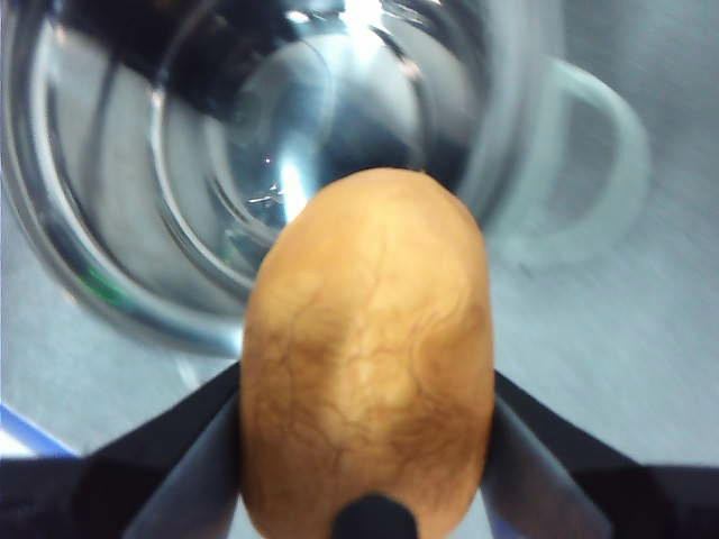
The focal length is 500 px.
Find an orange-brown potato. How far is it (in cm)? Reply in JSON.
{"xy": [367, 375], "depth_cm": 8.1}
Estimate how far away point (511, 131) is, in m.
0.184
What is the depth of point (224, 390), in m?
0.104
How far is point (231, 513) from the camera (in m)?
0.105
